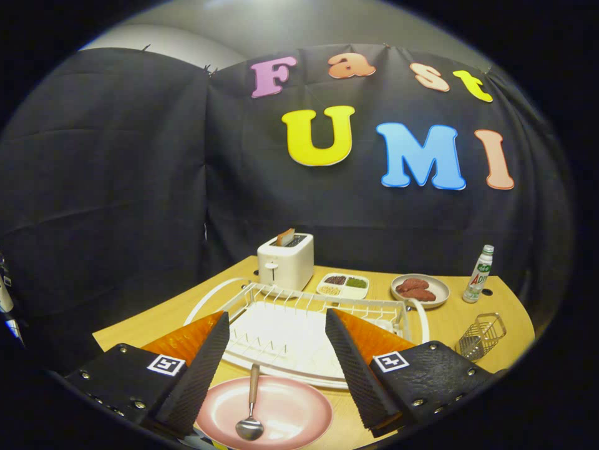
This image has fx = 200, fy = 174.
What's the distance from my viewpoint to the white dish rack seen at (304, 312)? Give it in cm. 47.2 centimeters.
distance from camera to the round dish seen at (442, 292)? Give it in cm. 50.1 centimeters.
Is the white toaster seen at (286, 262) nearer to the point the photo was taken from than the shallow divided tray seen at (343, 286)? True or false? True.
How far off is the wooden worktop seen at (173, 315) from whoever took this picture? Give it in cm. 41.4 centimeters.
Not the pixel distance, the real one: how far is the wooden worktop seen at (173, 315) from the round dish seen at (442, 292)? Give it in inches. 31.3 inches.
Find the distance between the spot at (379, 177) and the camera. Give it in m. 0.741 meters.
